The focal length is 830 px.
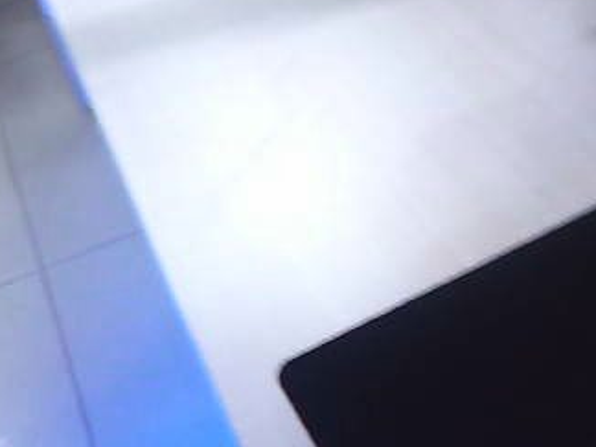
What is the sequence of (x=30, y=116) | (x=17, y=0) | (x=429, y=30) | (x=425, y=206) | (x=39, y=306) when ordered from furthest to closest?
1. (x=17, y=0)
2. (x=30, y=116)
3. (x=39, y=306)
4. (x=429, y=30)
5. (x=425, y=206)

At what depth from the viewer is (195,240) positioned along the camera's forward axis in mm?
409

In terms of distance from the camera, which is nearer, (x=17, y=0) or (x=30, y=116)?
(x=30, y=116)

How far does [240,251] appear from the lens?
40.2 centimetres

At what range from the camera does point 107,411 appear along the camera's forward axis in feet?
4.048

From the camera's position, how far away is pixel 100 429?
1.216 metres

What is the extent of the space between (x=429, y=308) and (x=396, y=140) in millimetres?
107

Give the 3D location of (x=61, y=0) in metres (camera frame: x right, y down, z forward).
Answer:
(-0.162, -0.152, 0.559)

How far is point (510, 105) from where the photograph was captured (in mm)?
449

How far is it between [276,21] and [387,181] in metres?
0.155

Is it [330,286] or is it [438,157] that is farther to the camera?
[438,157]

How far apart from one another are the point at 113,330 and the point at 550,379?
1063mm

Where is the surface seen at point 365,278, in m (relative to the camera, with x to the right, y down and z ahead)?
(0.031, 0.025, 0.385)

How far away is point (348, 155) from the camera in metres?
0.437

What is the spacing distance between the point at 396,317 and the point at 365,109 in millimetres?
137

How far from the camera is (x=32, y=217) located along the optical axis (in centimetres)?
149.8

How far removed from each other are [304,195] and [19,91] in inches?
58.03

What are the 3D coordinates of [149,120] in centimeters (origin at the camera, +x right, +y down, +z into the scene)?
(-8.4, -5.9, 47.0)

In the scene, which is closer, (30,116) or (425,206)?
(425,206)

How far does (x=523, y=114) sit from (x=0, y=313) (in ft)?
3.693

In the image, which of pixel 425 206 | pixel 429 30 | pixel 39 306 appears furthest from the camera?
pixel 39 306

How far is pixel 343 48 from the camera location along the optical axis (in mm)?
495

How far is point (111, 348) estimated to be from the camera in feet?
4.271
